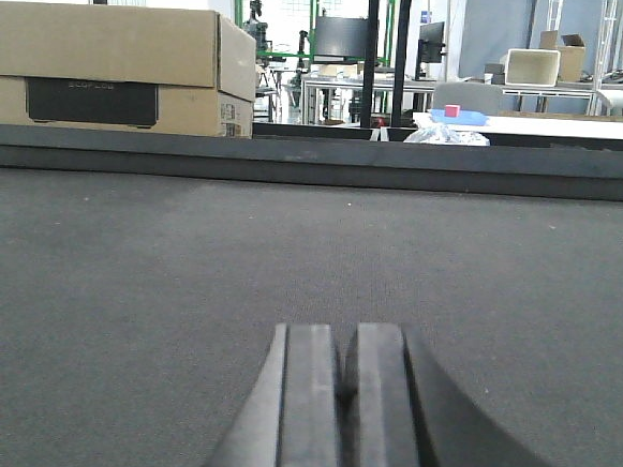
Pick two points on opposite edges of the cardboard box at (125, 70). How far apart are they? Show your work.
Actual size ≈ 21.4 cm
Edge pixels: (123, 129), (129, 6)
Apparent size = sqrt((129 - 123)^2 + (129 - 6)^2) = 123 px
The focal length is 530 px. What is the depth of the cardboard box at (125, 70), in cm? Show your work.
Distance = focal length * actual size / apparent size = 530 * 21.4 / 123 = 92.2 cm
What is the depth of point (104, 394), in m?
0.376
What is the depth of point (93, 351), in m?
0.427
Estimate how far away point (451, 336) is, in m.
0.470
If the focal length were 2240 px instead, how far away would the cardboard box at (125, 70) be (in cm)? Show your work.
Distance = focal length * actual size / apparent size = 2240 * 21.4 / 123 = 389.7 cm
